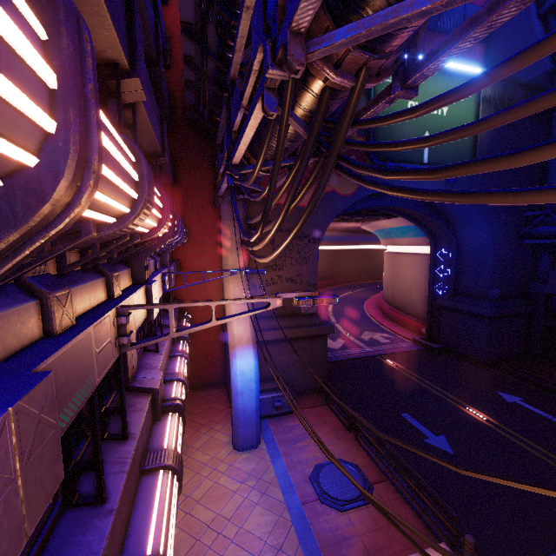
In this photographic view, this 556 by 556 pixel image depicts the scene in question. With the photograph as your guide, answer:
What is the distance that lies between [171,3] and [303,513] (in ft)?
75.5

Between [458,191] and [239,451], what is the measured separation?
487 inches

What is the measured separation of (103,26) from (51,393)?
203 inches

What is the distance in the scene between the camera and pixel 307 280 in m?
15.8

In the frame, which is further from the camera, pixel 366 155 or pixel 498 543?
pixel 366 155

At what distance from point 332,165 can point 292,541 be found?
1008cm

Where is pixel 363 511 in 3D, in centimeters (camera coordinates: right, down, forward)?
(274, 748, 891)

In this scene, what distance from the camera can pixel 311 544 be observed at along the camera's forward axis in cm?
792

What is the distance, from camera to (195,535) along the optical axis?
8.20 m

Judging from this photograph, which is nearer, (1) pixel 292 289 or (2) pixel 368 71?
(2) pixel 368 71

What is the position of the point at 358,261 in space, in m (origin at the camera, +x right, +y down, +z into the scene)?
(18.57, -3.92, 64.25)

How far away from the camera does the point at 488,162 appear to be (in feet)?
7.38

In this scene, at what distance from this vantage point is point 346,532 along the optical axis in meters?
8.24

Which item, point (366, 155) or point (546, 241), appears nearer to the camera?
point (366, 155)

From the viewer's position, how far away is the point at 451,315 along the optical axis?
22281 mm

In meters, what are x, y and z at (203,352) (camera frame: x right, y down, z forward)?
(-4.44, 4.44, 16.62)

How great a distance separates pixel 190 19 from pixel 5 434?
35.7ft

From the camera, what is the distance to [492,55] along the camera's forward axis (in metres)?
19.5

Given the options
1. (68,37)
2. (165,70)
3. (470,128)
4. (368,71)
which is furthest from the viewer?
(165,70)

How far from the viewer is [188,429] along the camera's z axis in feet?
42.5

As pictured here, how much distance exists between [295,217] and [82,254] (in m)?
12.4

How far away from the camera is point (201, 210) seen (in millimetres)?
15703

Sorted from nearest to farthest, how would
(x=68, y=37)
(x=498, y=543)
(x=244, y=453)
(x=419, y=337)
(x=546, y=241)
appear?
(x=68, y=37) → (x=498, y=543) → (x=244, y=453) → (x=546, y=241) → (x=419, y=337)
